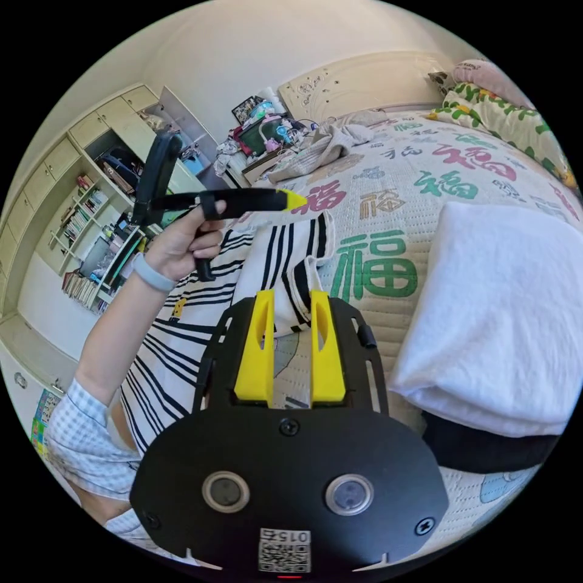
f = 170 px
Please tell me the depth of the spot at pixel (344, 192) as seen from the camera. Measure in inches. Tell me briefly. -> Close to 11.9 inches.
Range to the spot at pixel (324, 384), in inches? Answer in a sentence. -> It's 2.4 inches away.
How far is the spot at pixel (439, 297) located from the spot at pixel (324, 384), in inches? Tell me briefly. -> Around 3.1 inches, point to point.
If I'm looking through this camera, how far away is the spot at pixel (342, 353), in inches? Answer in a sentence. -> Its depth is about 2.9 inches.
